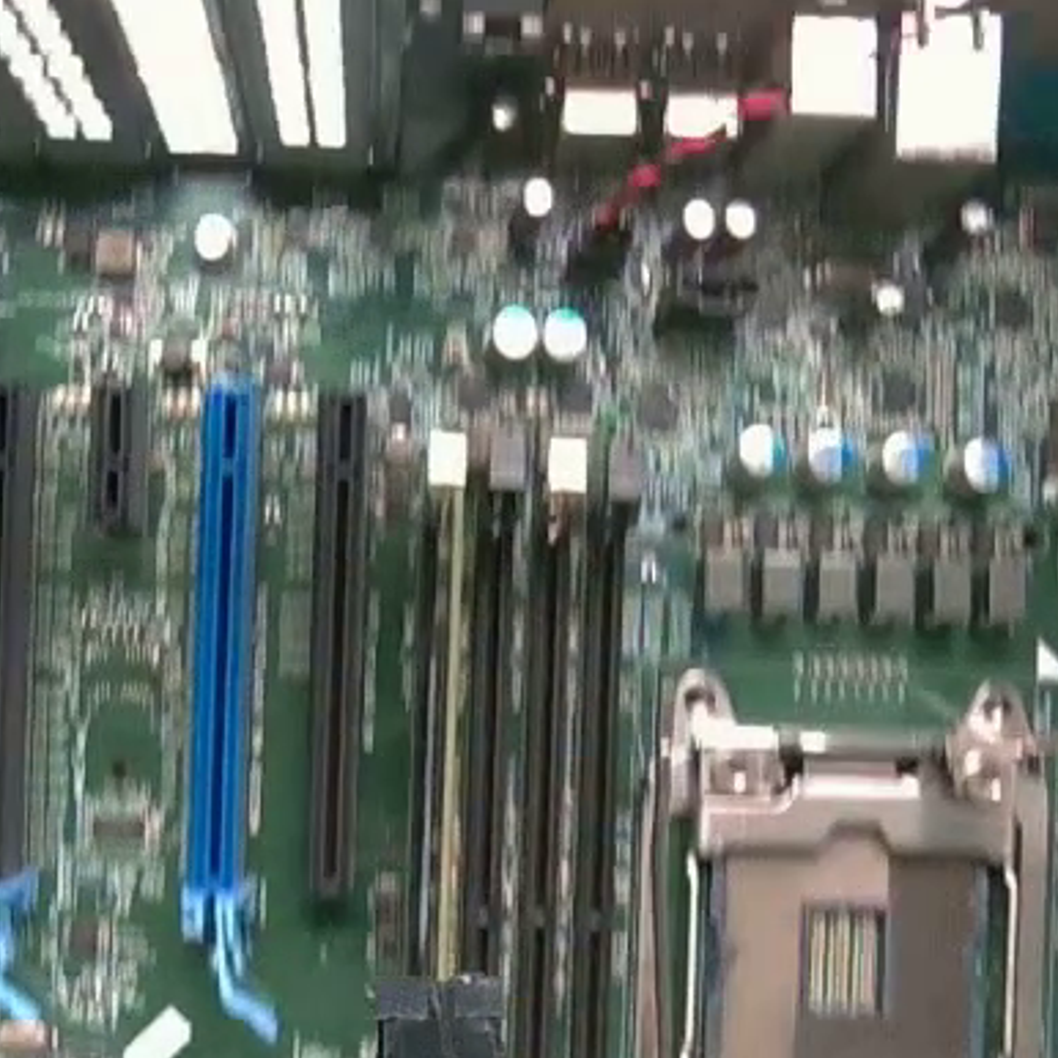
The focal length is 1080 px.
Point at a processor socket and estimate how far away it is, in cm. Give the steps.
Location: (864, 864)
Endpoints: (688, 933), (1045, 927)
Apparent size = √((1045 - 688)² + (933 - 927)²) = 357 px
True size ≈ 6.7 cm
Depth = focal length · true size / apparent size = 1080 · 6.7 / 357 = 20.3 cm
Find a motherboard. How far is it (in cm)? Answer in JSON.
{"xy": [335, 596], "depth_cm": 19.6}
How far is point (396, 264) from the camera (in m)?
0.202
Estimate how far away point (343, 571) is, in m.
0.196
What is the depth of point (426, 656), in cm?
19.9
